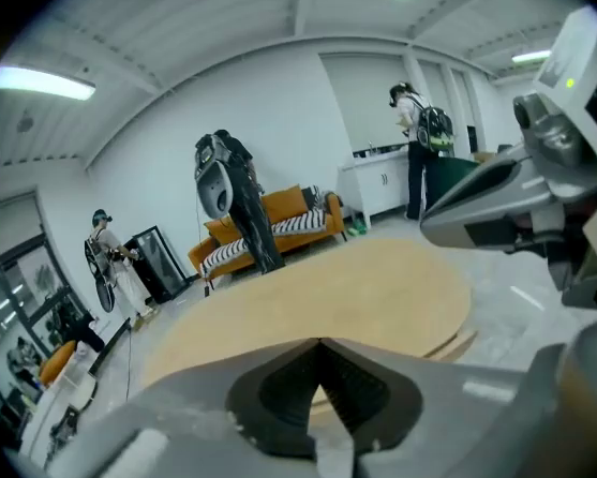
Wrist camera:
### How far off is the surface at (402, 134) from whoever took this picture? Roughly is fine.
About 78 inches from the camera.

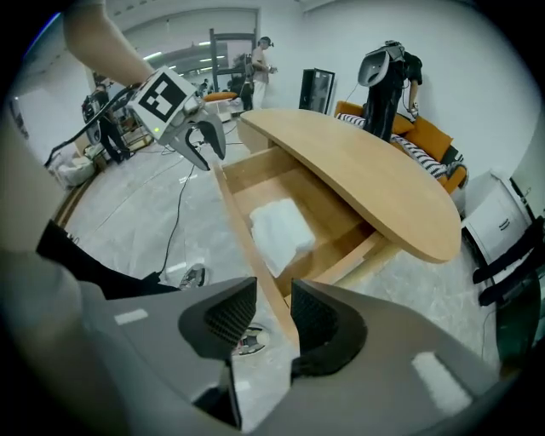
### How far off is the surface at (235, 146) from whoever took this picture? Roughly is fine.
About 51 inches from the camera.

